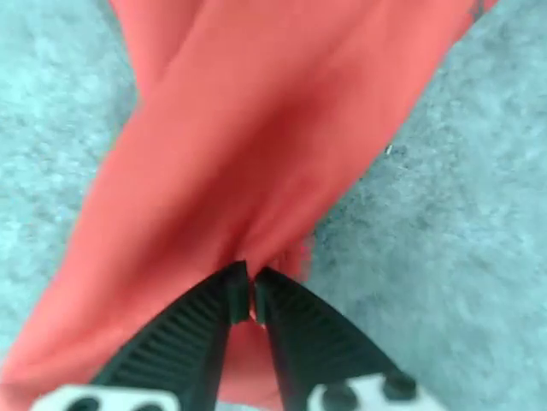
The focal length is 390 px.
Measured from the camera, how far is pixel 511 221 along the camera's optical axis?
0.14 meters

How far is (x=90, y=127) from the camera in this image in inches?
5.89

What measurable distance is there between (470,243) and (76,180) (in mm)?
153

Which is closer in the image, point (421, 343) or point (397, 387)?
point (397, 387)

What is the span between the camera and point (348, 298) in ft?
0.50

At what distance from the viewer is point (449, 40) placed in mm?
125

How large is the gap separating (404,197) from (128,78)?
111 millimetres

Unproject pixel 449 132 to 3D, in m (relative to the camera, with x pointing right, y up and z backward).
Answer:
(0.062, 0.026, -0.135)

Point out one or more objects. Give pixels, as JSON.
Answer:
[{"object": "red shirt", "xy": [256, 145]}]

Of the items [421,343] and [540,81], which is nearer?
[540,81]

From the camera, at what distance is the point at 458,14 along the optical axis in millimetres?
122

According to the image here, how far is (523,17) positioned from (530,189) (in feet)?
0.19

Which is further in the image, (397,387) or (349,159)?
(349,159)

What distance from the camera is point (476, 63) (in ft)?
0.43

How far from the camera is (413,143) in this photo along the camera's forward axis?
0.14m

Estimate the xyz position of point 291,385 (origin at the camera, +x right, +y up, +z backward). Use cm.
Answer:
(0.4, -3.9, -8.4)

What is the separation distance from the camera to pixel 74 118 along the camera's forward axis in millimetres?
150

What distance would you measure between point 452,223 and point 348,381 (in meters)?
0.09
